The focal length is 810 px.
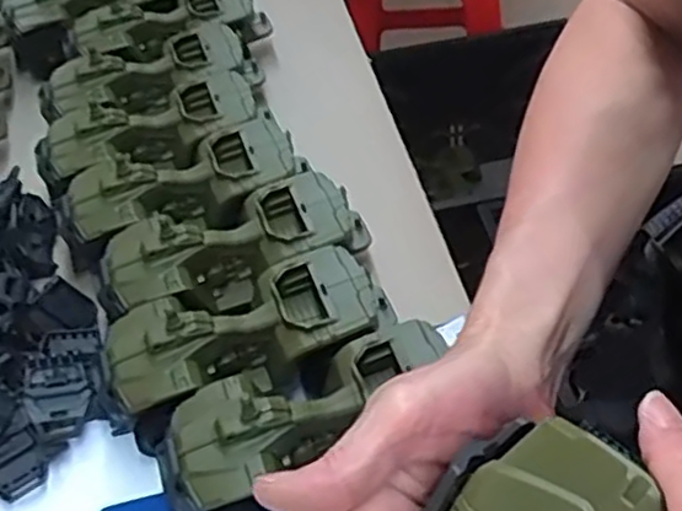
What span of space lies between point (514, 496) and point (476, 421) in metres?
0.046

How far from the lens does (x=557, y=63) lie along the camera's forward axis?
38.3 centimetres

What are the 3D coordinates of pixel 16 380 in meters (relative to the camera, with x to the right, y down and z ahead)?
(-0.217, 0.084, 0.549)

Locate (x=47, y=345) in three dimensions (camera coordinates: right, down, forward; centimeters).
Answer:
(-20.0, 6.2, 55.9)

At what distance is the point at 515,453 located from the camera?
239 mm

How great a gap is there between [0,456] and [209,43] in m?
0.398

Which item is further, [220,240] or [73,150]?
[73,150]

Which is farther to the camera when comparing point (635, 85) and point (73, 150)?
point (73, 150)

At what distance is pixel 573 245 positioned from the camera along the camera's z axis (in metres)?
0.327

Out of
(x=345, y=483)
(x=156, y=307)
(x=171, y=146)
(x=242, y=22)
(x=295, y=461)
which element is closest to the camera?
(x=345, y=483)

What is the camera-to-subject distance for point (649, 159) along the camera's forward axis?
1.174ft

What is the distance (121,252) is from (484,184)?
1120mm

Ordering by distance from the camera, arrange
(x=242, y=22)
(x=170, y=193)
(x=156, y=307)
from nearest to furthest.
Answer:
(x=156, y=307), (x=170, y=193), (x=242, y=22)

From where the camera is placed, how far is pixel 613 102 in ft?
1.149

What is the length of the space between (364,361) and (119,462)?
17.5cm

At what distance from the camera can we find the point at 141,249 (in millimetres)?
559

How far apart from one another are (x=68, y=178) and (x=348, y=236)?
23.1cm

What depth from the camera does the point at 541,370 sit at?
0.302 m

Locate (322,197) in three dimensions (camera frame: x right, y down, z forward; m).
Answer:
(-0.013, -0.043, 0.588)

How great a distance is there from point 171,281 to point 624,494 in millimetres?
388

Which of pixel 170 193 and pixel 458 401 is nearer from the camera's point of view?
pixel 458 401

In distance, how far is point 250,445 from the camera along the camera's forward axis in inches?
17.92

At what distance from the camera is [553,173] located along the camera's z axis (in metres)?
0.347
